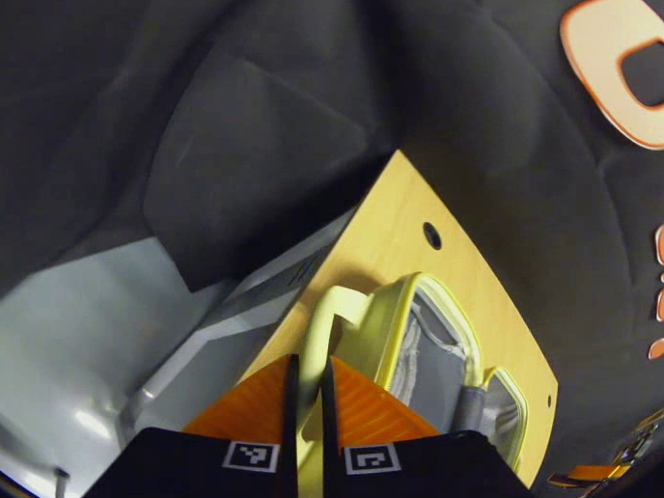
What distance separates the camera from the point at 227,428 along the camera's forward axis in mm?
79

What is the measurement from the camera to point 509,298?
2.161ft

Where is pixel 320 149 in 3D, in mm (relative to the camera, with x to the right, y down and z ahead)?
(-20, -219, 569)

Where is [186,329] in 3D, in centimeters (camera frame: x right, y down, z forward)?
(-41.2, 27.1, 79.2)

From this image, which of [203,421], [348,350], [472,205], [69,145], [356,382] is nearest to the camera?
[203,421]

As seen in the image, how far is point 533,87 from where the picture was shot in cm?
34.5

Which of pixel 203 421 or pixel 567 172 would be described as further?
pixel 567 172

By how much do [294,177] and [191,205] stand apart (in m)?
0.247

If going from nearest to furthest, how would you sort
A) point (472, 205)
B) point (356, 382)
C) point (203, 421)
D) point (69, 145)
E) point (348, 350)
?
point (203, 421) < point (356, 382) < point (348, 350) < point (69, 145) < point (472, 205)

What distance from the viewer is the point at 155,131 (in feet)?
1.539

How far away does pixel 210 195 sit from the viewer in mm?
614

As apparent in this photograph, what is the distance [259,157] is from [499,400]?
0.642m

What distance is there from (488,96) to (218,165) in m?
0.521

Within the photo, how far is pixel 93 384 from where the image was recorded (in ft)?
1.854

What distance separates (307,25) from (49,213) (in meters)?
0.604

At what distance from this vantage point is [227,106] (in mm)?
473

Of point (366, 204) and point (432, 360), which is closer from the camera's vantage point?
point (432, 360)

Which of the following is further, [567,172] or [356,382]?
[567,172]

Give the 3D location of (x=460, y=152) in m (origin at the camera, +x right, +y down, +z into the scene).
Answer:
(0.234, -0.192, 0.494)

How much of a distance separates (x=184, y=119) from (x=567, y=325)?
40.94 inches

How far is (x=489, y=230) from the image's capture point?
57.1cm

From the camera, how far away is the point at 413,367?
0.841 feet

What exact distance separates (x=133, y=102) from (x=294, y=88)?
0.279m
